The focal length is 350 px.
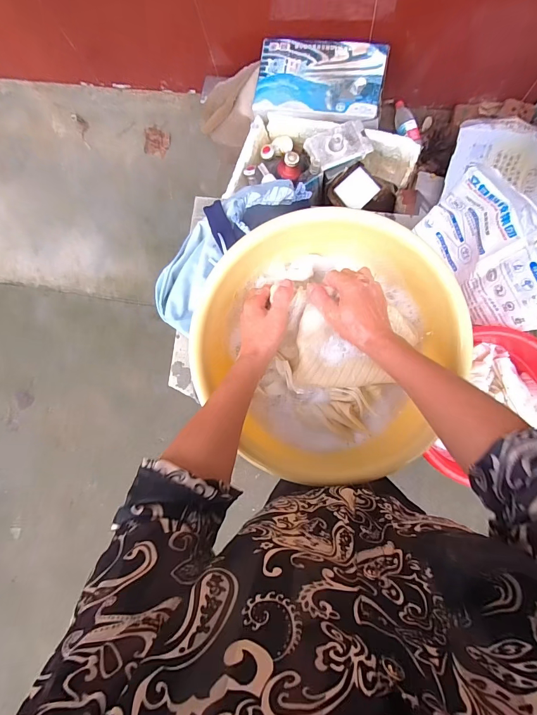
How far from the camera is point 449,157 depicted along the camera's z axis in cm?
141.0

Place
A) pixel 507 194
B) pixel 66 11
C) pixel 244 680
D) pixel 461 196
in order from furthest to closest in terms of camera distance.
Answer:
pixel 66 11
pixel 461 196
pixel 507 194
pixel 244 680

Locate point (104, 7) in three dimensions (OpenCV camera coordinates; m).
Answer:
(-0.711, -1.522, 1.533)

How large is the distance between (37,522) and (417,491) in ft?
4.982

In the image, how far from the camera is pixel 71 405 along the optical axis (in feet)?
4.947

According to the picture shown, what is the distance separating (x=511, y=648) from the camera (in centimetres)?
19.1

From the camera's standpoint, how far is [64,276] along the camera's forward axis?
5.276 ft

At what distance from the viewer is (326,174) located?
116.8cm

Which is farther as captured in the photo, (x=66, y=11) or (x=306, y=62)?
(x=66, y=11)

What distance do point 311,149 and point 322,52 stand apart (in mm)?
383

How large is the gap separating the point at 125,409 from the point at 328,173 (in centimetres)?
122.3

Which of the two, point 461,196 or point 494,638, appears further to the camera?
point 461,196

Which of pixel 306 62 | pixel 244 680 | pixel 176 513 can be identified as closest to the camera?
pixel 244 680

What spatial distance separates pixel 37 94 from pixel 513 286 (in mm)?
2257

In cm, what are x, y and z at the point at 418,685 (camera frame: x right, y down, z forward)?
(7.8, 17.1, 18.4)

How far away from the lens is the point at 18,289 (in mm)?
1601

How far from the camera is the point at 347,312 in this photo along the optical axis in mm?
466

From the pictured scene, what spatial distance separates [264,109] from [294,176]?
27.7 cm

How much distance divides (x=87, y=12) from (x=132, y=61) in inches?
8.90

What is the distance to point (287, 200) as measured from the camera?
0.935 meters

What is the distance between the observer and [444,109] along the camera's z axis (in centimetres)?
141.5

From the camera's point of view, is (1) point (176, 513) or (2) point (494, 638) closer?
(2) point (494, 638)

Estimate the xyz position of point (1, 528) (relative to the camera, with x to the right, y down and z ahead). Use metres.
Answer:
(-1.096, 0.701, 1.450)
